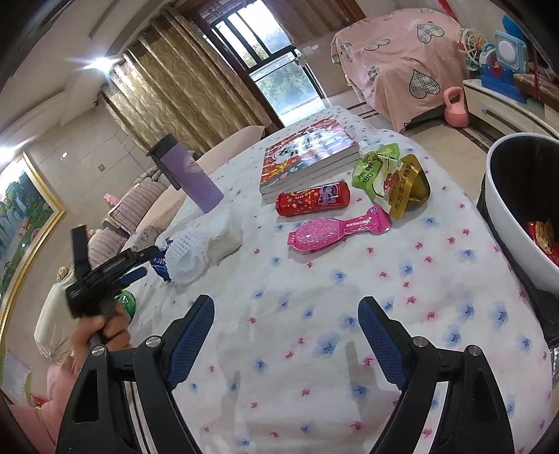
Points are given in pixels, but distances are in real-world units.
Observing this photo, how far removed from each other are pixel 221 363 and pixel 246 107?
2243 mm

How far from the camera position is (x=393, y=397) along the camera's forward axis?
0.094 meters

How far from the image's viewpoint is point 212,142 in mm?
2172

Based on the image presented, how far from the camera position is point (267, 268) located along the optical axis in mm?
240

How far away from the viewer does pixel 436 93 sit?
2.606ft

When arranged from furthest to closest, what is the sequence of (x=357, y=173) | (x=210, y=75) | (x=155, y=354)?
(x=210, y=75) > (x=357, y=173) > (x=155, y=354)

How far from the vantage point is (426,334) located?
0.363 feet

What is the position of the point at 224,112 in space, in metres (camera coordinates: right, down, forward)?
(-0.624, -1.333, 1.901)

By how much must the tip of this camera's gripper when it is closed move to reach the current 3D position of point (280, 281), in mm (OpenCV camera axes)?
(-5, 6, 87)

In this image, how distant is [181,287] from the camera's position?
0.317 meters

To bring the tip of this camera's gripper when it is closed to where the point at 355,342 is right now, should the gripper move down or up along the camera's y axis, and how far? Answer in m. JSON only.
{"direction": "down", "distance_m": 0.038}

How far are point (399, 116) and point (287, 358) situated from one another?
4.446 feet

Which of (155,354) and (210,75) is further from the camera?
(210,75)

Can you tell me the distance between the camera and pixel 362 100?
6.341 ft

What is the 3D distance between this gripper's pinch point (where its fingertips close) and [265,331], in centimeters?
7.6

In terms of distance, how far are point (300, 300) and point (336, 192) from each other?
0.393 ft

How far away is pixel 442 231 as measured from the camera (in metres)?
0.147

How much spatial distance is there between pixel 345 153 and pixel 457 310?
0.238 meters

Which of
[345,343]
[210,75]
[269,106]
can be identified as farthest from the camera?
[269,106]

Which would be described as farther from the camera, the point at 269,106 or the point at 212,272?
the point at 269,106

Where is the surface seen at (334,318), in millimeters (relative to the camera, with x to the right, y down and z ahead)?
(40, 62, 159)

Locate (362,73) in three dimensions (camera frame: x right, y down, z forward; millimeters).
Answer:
(573, -1221, 1145)

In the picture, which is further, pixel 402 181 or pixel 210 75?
pixel 210 75

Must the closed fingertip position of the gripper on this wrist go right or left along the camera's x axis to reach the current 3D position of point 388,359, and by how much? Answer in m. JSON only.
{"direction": "right", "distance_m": 0.043}

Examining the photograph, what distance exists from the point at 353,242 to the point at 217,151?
1.882m

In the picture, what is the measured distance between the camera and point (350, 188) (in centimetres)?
25.6

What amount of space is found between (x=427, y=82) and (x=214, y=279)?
1414 millimetres
